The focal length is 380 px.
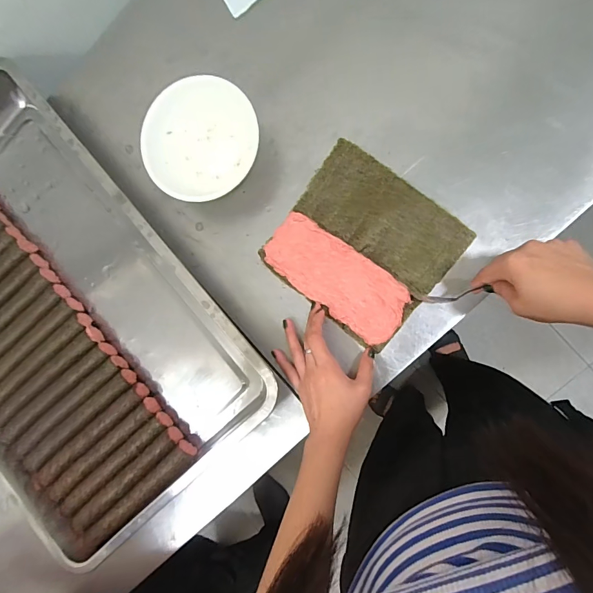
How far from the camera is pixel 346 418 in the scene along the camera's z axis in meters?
0.407

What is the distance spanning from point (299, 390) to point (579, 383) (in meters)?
1.054

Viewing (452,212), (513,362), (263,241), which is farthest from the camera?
(513,362)

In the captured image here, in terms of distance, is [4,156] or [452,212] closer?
[452,212]

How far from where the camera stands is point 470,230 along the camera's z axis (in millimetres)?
444

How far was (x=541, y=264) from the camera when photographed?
0.316m

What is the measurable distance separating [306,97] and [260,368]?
34.5 cm

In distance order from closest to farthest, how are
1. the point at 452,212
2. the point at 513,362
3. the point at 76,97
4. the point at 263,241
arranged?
the point at 452,212, the point at 263,241, the point at 76,97, the point at 513,362

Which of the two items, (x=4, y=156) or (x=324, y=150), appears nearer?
(x=324, y=150)

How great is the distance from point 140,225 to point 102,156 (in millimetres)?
158

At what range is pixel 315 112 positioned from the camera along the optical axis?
51.1cm

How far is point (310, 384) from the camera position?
1.430ft

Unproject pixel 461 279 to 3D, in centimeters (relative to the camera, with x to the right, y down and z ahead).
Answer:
(19.6, -1.8, 44.1)

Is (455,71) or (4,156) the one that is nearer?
(455,71)

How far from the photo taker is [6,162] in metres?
0.602

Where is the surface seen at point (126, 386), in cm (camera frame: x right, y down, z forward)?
(-22.0, 12.1, 51.7)

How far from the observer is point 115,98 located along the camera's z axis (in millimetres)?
563

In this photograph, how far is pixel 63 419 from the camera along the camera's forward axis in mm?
539

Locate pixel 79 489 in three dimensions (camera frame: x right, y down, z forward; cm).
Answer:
(-29.2, 26.4, 52.4)

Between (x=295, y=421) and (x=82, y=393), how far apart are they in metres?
0.290

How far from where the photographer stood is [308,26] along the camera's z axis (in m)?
0.532

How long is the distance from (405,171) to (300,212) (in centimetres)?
13.7

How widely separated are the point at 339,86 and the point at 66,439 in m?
0.586
